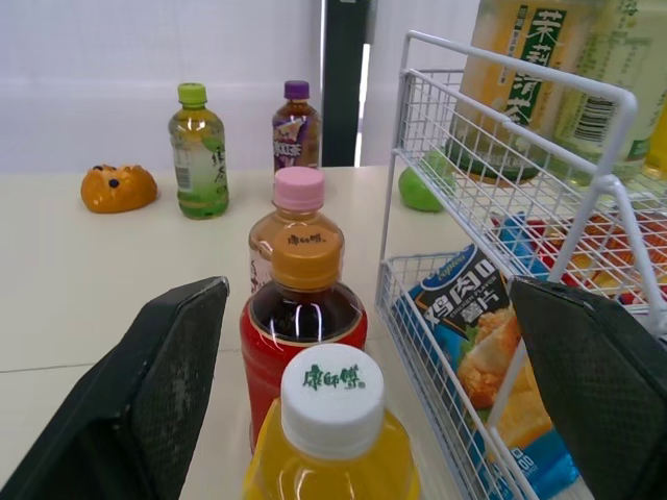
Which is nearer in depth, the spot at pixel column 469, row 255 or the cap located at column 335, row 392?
the cap located at column 335, row 392

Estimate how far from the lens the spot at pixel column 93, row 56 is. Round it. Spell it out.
sixty-seven centimetres

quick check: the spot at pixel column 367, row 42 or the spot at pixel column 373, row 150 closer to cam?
the spot at pixel column 367, row 42

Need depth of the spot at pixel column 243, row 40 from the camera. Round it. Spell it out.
seventy centimetres

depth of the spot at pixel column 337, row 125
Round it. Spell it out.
seventy-eight centimetres

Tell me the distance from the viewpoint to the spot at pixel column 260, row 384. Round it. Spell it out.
nineteen centimetres

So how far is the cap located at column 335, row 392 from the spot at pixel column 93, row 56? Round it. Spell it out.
seventy-eight centimetres

